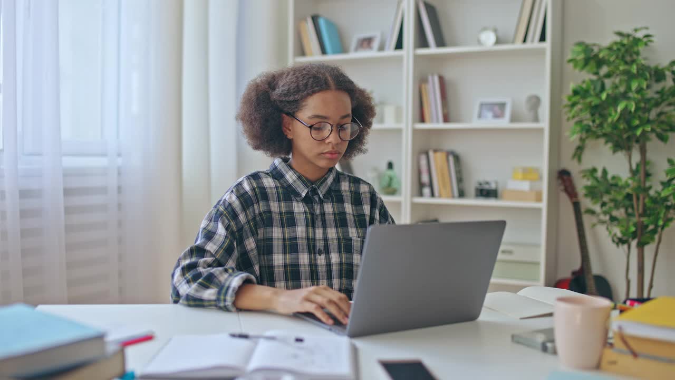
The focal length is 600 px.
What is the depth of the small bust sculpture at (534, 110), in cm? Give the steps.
Opposite edges: (533, 94), (531, 121)
Actual size: about 14.5 cm
Size in pixels = sqrt((533 - 531)^2 + (121 - 94)^2) = 27 px
Distance from the camera = focal length * actual size / size in pixels = 600 * 14.5 / 27 = 322.2 cm
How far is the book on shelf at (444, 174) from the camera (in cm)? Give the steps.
Opposite edges: (440, 151), (446, 198)
Actual size: about 25.8 cm
Size in pixels = sqrt((446 - 440)^2 + (198 - 151)^2) = 47 px
Distance from the camera = focal length * actual size / size in pixels = 600 * 25.8 / 47 = 329.4 cm
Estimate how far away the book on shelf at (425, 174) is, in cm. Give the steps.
Opposite edges: (421, 152), (427, 197)
Actual size: about 24.7 cm
Size in pixels = sqrt((427 - 421)^2 + (197 - 152)^2) = 45 px
Distance from the camera = focal length * actual size / size in pixels = 600 * 24.7 / 45 = 329.3 cm
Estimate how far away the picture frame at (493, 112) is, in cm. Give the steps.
Opposite edges: (475, 110), (511, 111)
Actual size: about 19.0 cm
Size in pixels = sqrt((511 - 475)^2 + (111 - 110)^2) = 36 px
Distance from the camera = focal length * actual size / size in pixels = 600 * 19.0 / 36 = 316.7 cm
